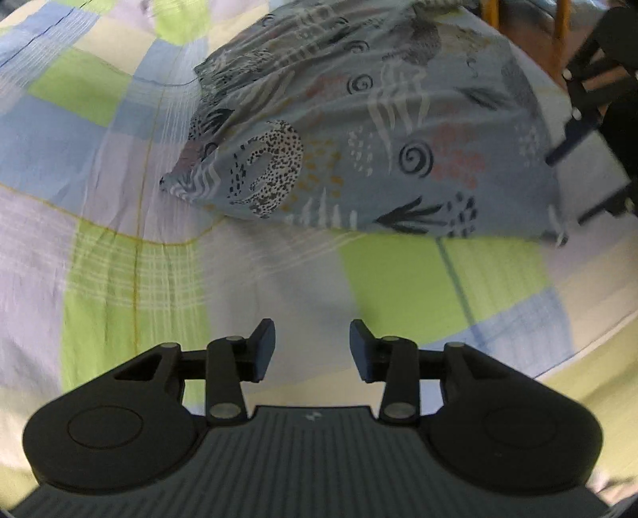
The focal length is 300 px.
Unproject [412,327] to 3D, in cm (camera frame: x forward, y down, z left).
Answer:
(17.8, 4.5, -6.2)

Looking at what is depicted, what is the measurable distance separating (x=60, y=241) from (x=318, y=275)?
215 mm

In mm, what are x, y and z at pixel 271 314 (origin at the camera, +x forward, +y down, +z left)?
(220, 44, 32)

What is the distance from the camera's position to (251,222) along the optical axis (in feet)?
0.819

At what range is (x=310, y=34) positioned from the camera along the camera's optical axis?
0.961 ft

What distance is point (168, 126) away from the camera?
1.179 feet

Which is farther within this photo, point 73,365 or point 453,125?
point 453,125

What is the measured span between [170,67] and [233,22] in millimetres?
152

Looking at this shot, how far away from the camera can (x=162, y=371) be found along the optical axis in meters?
0.075

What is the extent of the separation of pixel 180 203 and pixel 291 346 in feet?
0.639

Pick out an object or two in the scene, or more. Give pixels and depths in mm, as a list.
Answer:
- bedsheet (120, 259): 222 mm

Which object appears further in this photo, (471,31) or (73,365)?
(471,31)

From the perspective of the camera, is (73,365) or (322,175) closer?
(73,365)

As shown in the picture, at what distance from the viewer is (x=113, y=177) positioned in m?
0.256

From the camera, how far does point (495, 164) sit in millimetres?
178

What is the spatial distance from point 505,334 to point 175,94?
1.735 feet

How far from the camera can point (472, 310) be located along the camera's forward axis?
0.165 metres

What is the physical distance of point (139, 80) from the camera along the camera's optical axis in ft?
1.220
